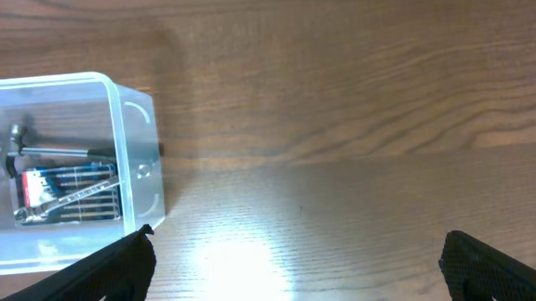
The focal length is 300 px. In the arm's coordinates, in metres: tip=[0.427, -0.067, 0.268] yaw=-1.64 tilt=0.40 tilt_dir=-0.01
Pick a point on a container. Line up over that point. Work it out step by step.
Container: pixel (81, 112)
Going straight down, the gripper lands at: (301, 167)
Offset right in the image ≈ -0.280 m
Offset up in the image ≈ 0.068 m
Image right, in the arm's axes = (cos(yaw), sin(yaw)) = (cos(-1.64), sin(-1.64)) = (-0.069, -0.998)
Image up, in the arm's axes = (-sin(yaw), cos(yaw)) = (0.998, -0.069)
Move = offset right × image right + offset up × image up = -0.280 × (-0.069, -0.998) + 0.068 × (0.998, -0.069) = (0.087, 0.275) m
Target = tip + move = (0.427, -0.067) + (0.087, 0.275) = (0.514, 0.208) m
Distance to move = √(0.087² + 0.275²) = 0.288 m
Lined up before moving (within 0.02 m)? 0.288 ≥ 0.02, so no
